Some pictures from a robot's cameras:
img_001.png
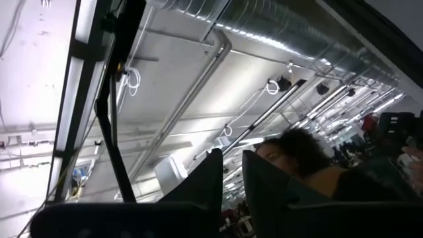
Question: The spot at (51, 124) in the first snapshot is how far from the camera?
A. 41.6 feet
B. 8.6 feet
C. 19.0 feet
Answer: B

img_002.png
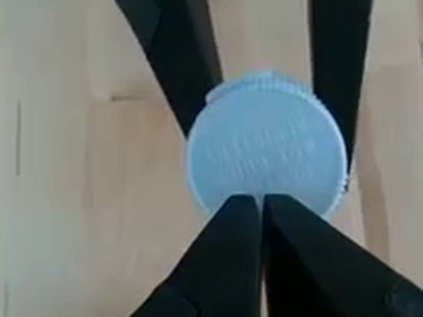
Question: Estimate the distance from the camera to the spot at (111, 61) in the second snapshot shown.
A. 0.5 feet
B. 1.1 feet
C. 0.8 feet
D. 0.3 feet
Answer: B

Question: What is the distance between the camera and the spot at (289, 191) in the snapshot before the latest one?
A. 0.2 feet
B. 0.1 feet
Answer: A

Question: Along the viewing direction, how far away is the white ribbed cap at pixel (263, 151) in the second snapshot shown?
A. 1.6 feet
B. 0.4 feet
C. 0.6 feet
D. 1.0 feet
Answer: B

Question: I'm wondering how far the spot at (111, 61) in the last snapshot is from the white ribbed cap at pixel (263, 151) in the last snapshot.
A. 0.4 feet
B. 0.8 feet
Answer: B

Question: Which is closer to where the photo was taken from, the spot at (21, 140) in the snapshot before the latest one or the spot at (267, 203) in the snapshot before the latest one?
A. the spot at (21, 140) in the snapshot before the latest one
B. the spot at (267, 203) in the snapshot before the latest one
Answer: B

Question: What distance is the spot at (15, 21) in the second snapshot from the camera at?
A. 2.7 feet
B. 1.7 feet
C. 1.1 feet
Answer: C

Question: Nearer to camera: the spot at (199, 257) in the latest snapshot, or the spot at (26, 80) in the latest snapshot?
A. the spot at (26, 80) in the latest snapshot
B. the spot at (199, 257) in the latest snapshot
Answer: B

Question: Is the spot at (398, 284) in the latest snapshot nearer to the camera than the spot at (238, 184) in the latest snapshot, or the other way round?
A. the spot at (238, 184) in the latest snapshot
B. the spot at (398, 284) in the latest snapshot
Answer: B

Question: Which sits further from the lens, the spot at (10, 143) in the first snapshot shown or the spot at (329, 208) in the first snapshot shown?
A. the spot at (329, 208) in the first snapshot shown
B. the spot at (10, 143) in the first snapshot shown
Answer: B

